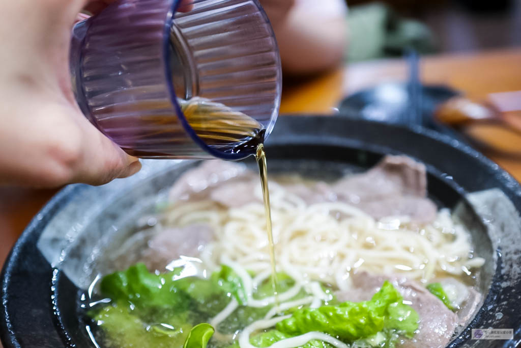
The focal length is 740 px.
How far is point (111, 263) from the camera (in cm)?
34.2
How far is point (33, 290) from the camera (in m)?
0.299
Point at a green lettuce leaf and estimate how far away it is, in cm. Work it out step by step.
Position in the image: (354, 317)
Edges: (276, 326), (414, 311)
Apparent size = sqrt((414 - 276)**2 + (326 - 311)**2) = 139 px
Real size ~ 5.5 cm
Distance = focal length * real size / apparent size = 740 * 5.5 / 139 = 29.3 cm
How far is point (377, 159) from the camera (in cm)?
38.5
